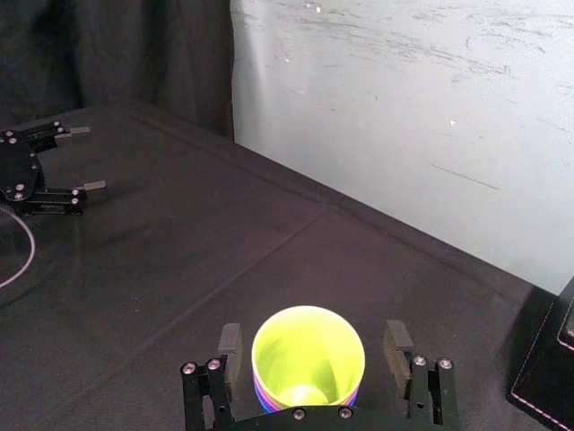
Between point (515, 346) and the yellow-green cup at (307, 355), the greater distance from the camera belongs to point (515, 346).
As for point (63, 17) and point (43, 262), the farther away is point (63, 17).
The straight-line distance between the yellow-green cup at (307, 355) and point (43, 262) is 0.324 meters.
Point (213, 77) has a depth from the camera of 0.818 meters.
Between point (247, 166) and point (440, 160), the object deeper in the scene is point (440, 160).
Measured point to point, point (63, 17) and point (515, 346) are 0.860 meters apart.
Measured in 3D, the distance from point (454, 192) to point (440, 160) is 0.068 meters.
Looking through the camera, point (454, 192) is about 0.673 meters away.
